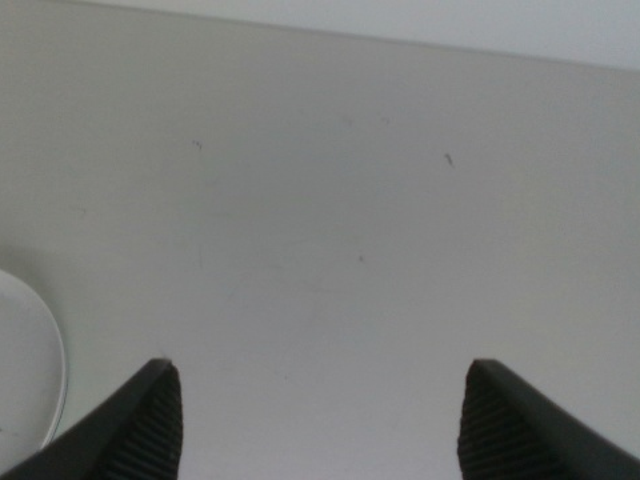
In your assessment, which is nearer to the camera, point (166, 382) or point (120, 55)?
point (166, 382)

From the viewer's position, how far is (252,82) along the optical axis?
0.533 meters

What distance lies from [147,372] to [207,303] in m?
0.331

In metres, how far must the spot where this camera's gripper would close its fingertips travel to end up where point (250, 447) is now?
0.287

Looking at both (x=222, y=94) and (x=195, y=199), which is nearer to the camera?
(x=195, y=199)

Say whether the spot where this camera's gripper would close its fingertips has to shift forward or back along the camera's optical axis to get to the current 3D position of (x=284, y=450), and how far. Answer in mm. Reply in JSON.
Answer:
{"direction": "forward", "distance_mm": 265}

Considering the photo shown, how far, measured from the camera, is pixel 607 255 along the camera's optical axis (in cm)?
45.6

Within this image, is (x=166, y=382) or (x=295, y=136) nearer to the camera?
(x=166, y=382)

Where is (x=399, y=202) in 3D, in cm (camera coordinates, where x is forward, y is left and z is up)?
(47.8, -6.2, 3.0)

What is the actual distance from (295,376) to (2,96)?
1.191 feet

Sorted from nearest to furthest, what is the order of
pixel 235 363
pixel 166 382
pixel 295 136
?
1. pixel 166 382
2. pixel 235 363
3. pixel 295 136

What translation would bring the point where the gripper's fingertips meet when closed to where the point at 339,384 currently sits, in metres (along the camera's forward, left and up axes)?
(0.286, -0.013, -0.064)

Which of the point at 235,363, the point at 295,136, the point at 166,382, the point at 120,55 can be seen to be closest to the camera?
the point at 166,382

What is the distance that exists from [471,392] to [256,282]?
1.103 feet

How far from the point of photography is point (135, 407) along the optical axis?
9.2 centimetres

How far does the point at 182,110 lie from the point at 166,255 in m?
0.141

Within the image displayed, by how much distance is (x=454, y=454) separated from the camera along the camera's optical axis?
0.385 meters

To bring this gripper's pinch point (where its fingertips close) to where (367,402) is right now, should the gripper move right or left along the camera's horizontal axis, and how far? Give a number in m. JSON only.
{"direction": "right", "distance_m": 0.031}

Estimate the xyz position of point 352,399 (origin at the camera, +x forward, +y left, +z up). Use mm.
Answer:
(400, -21, -105)

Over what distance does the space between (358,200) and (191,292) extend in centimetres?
14.8

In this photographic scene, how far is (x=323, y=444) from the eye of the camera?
38.6 centimetres

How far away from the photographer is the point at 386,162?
0.496 metres

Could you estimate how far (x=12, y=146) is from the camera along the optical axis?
49.7 cm

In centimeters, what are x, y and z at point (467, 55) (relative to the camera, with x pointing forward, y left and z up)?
(54.8, -13.0, 16.4)

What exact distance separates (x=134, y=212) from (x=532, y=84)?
0.353m

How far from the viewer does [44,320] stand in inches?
16.39

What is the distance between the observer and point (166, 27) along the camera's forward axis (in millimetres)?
562
